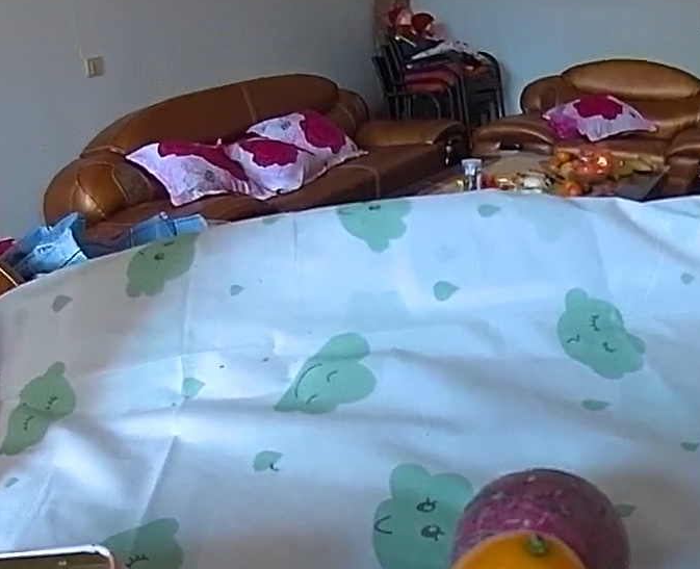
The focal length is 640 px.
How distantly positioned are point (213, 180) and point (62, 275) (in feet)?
6.698

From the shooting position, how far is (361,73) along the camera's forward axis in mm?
4304

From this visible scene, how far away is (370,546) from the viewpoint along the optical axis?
208 mm

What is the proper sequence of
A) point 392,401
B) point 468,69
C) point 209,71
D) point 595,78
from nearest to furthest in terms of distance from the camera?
point 392,401
point 209,71
point 595,78
point 468,69

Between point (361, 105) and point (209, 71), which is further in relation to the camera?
point (361, 105)

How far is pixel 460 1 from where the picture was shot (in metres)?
4.157

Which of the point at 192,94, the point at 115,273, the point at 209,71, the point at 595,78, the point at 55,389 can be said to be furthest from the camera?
the point at 595,78

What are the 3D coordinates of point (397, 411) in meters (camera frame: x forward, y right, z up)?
(0.282, 0.021, -0.057)

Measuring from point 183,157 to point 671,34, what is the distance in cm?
304.7

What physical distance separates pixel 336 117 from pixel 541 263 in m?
3.357

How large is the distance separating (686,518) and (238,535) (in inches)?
6.57

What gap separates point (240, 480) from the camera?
258 mm

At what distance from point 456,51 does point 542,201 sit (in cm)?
379.9

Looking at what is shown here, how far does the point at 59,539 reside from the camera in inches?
9.25

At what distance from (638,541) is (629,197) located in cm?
189.9

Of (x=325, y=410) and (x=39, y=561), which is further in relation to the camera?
(x=325, y=410)

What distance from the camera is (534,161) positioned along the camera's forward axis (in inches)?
90.47

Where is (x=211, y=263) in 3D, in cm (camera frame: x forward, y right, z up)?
(37.6, -8.3, 1.5)

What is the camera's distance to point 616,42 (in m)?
3.716

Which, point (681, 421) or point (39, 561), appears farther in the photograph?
point (681, 421)

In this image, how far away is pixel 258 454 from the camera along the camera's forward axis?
0.272 meters

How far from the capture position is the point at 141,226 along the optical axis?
1.581m

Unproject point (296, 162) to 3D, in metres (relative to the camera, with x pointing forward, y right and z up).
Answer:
(2.737, -0.243, 0.529)
